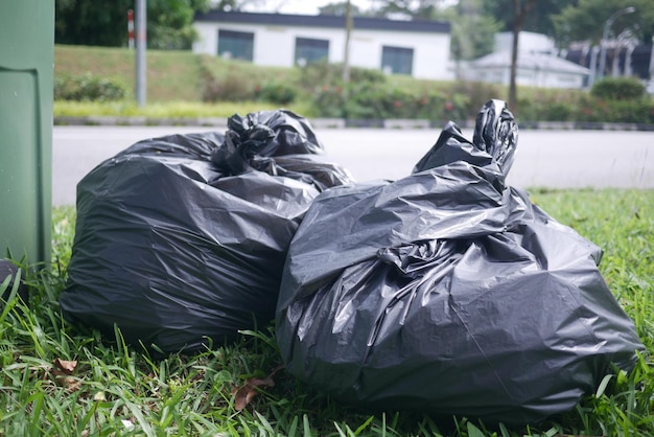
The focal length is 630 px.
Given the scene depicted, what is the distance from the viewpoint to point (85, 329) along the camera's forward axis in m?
2.10

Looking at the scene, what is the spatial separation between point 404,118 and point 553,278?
13.4 meters

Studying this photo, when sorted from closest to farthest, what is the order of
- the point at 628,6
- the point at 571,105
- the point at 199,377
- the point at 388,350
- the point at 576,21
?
the point at 388,350 < the point at 199,377 < the point at 628,6 < the point at 576,21 < the point at 571,105

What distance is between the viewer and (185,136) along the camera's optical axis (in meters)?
2.56

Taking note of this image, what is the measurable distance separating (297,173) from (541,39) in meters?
19.1

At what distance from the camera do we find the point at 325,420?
1801mm

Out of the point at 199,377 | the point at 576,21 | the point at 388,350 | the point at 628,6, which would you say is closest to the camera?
the point at 388,350

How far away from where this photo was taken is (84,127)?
32.0ft

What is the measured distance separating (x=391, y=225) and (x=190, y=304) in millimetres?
692

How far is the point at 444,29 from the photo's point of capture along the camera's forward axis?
29.1m

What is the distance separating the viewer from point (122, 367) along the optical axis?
1.95 m

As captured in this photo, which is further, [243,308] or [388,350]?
[243,308]

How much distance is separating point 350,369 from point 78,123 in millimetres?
9959

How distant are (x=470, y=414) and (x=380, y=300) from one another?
36 cm

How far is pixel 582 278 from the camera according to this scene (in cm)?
167

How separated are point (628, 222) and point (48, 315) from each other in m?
2.98

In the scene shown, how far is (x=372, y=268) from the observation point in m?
1.73

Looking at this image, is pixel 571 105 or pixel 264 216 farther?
pixel 571 105

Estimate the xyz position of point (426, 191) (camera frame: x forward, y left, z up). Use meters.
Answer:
(1.87, -0.30, 0.08)

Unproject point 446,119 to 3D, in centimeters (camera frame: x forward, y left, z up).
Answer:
(1534, -292, 241)

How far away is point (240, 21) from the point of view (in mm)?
28312

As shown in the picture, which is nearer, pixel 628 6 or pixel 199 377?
pixel 199 377

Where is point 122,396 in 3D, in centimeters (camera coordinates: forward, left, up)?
(172, 56, -49)
